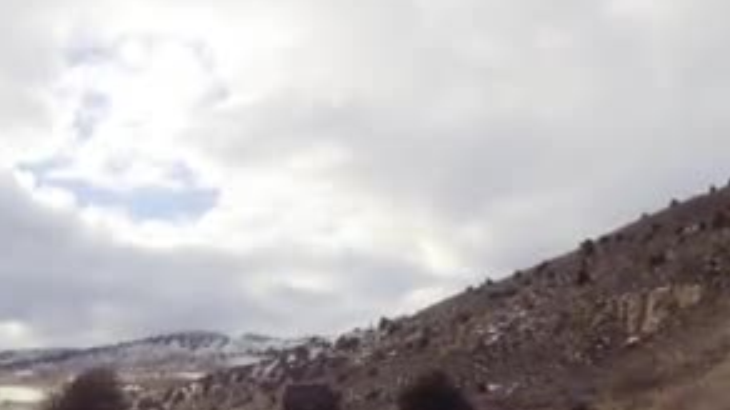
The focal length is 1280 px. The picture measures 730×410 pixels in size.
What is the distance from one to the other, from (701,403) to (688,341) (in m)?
23.0

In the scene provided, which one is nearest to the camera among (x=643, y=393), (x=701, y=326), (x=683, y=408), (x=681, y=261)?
(x=683, y=408)

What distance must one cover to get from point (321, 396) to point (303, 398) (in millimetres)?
687

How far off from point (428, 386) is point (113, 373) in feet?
78.6

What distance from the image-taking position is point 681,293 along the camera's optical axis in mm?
56276

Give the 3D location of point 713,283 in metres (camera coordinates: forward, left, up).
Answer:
(53.88, -14.67, -3.31)

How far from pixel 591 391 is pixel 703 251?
35.2ft

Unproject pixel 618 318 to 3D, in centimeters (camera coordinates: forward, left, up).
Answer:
(6211, -1229, -550)

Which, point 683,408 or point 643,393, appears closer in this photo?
point 683,408

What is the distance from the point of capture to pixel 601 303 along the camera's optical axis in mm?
66380

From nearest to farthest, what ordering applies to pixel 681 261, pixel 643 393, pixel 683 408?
pixel 683 408
pixel 643 393
pixel 681 261

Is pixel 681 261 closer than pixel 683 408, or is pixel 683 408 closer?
pixel 683 408

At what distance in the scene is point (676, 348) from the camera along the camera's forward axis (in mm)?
47634

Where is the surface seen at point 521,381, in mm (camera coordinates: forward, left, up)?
(67752, -8244, -9288)

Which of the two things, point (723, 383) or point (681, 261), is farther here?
point (681, 261)

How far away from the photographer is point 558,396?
57197mm

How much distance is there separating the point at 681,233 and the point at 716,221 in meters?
3.98

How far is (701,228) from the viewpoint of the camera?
65.3 meters

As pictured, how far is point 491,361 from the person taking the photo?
76.1 metres

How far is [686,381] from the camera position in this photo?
126 feet

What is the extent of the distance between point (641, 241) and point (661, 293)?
15.2 metres

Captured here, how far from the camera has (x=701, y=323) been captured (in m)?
49.6

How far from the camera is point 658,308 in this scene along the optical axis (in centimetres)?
5752
